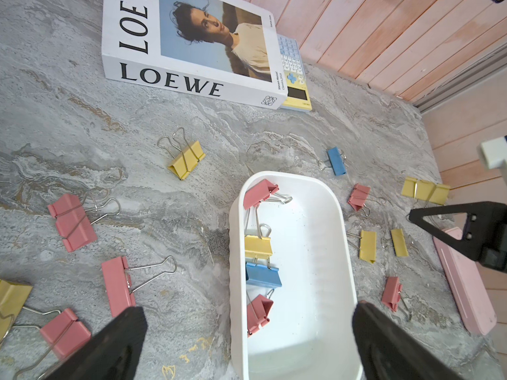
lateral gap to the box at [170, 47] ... 10.6 cm to the left
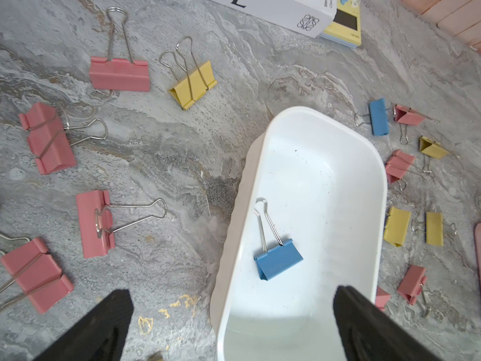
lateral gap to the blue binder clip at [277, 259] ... 5.1 cm to the right
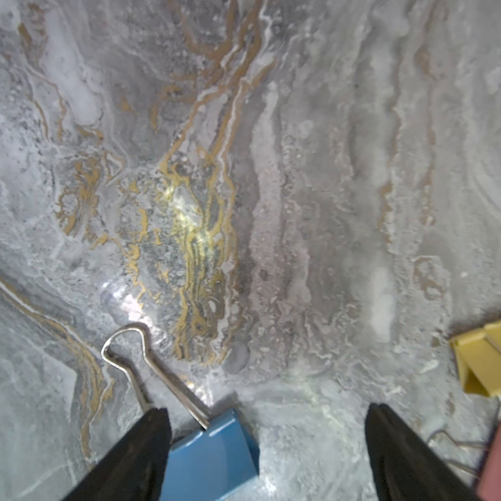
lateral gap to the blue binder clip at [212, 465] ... 2.3 cm to the left
